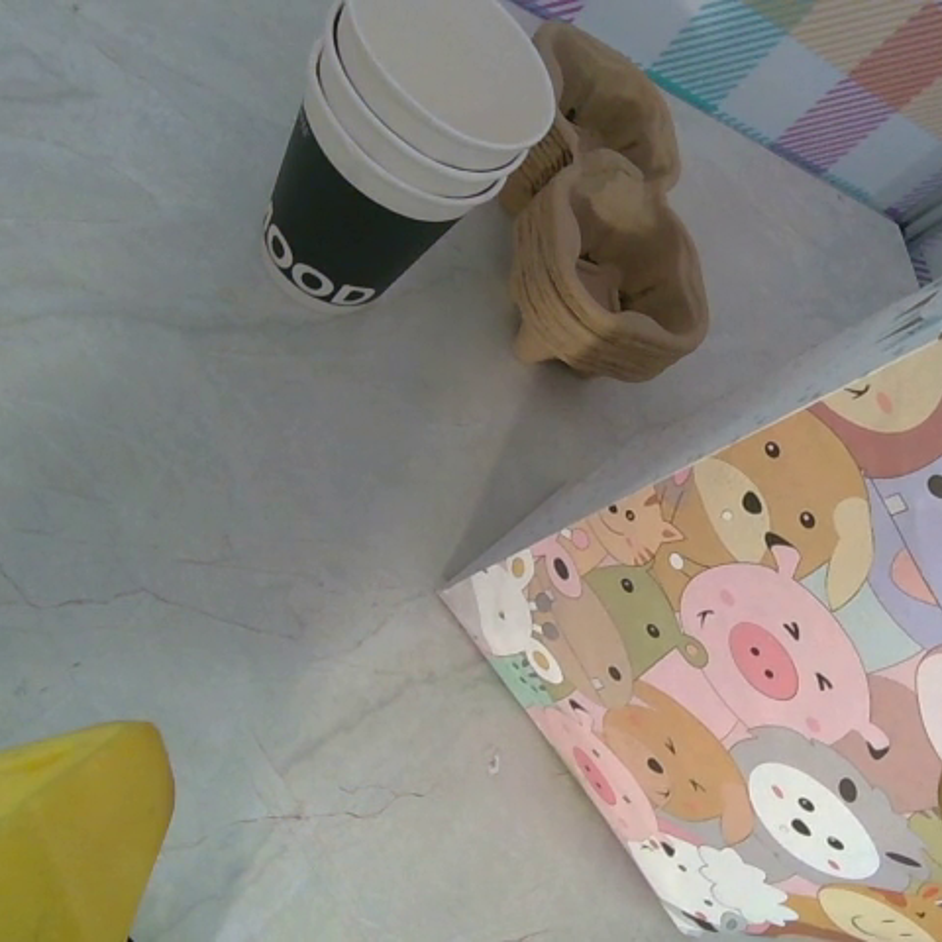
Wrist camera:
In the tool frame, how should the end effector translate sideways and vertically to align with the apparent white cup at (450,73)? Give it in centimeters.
Shift 4 cm left and 8 cm up.
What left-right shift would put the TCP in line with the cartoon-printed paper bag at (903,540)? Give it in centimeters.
Around 9 cm right.
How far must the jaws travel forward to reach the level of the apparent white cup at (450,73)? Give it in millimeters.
244 mm from the fingertips.
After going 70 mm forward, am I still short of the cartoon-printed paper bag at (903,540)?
Yes.
